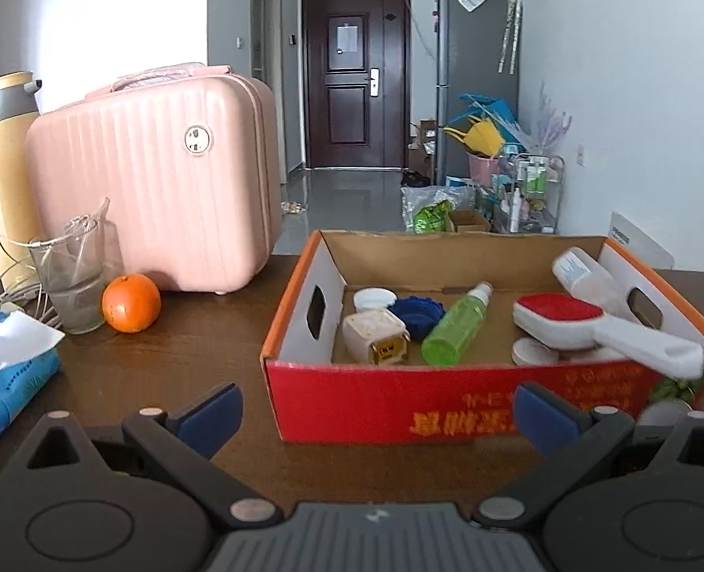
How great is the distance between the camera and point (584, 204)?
5.143 ft

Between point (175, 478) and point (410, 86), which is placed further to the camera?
point (410, 86)

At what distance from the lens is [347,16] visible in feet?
12.854

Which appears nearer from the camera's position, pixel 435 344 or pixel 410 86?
pixel 435 344

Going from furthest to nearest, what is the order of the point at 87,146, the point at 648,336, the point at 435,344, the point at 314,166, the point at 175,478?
the point at 314,166 → the point at 87,146 → the point at 435,344 → the point at 648,336 → the point at 175,478

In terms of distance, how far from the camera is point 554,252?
1.417 feet

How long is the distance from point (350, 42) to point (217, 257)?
4.445 metres

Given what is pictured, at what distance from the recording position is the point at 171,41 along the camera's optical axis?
87.56 inches

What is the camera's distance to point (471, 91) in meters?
2.626

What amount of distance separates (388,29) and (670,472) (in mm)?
4773

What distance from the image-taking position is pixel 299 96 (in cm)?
431.5

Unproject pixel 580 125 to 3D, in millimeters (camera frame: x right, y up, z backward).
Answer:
(986, 704, -1570)

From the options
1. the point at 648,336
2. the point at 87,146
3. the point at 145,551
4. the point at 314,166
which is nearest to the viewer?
the point at 145,551

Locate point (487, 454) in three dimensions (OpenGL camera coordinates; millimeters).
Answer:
(88, -112, -257)

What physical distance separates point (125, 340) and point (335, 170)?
4468mm

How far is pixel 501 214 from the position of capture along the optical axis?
206.7 cm

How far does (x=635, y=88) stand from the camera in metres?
1.063

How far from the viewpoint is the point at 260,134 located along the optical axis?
425 mm

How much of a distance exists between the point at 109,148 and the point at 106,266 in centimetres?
13.0

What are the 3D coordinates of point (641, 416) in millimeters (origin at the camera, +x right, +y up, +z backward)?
(203, -94, -241)

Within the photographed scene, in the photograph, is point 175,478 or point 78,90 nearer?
point 175,478

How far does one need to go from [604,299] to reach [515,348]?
0.101 meters

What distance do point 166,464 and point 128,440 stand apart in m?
0.019
